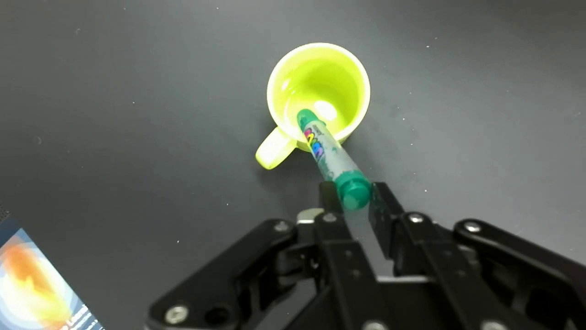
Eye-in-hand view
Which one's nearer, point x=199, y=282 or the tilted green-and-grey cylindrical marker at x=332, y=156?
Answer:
point x=199, y=282
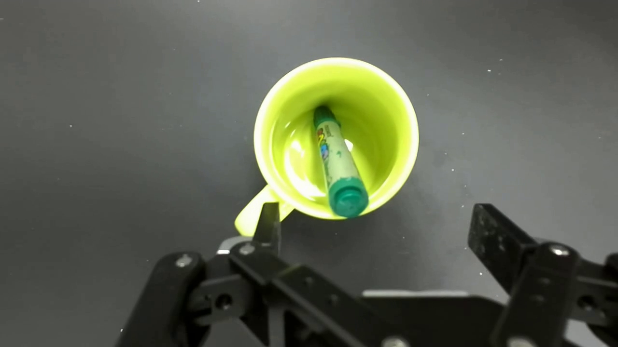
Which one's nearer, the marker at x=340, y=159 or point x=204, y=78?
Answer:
the marker at x=340, y=159
